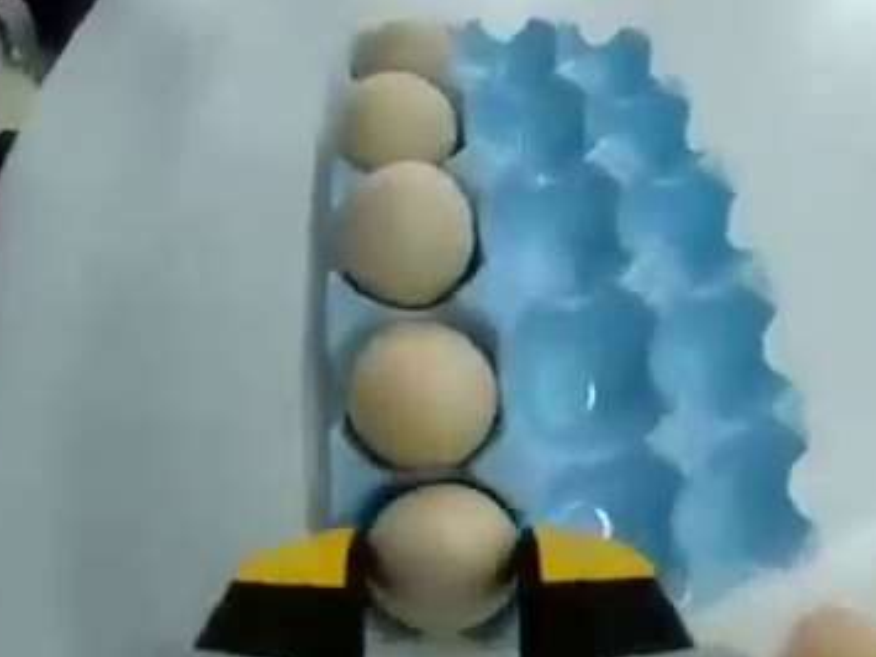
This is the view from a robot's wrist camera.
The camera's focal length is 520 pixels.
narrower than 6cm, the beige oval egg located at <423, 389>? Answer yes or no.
Yes

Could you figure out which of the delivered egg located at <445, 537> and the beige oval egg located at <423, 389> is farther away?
The beige oval egg

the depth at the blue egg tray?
Approx. 13.2cm

